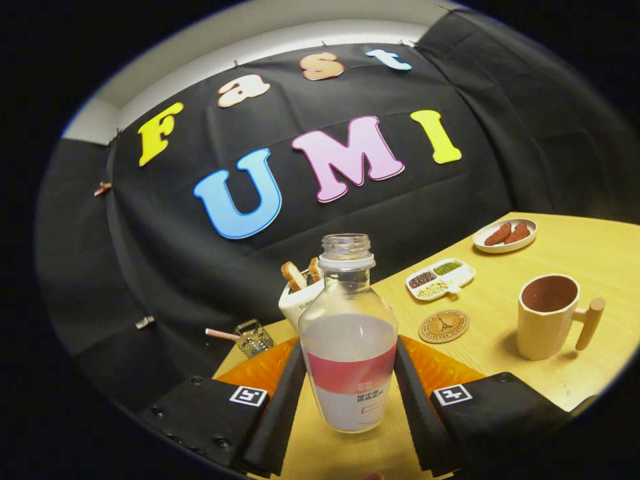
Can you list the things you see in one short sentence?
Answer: I see a bottle, a mug, a coaster, a divided dish, a plate of food, a white container with bread-like items, a small glass with a straw beside it, and colourful letters on a black cloth.
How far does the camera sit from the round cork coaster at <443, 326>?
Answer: The camera is 11.6 inches from the round cork coaster at <443, 326>.
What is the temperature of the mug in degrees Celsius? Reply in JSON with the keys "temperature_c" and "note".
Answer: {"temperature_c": null, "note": "I can't tell the temperature from a photo."}
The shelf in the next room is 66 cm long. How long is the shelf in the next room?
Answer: The shelf in the next room is 66 cm long.
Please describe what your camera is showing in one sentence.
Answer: My gripper is around a clear bottle with a pink and white label at a wooden table set with dishes and a mug, in front of a black backdrop decorated with colourful letters.
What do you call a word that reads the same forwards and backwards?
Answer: A palindrome.
